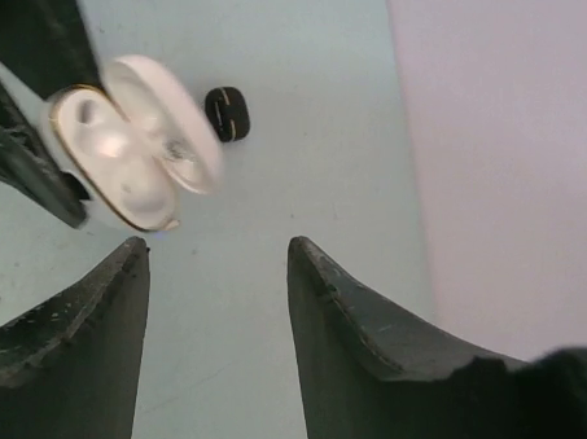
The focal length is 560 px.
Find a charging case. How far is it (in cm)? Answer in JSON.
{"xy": [127, 132], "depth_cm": 18.0}
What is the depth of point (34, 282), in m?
0.411
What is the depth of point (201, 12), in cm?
55.7
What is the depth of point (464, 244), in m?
0.709
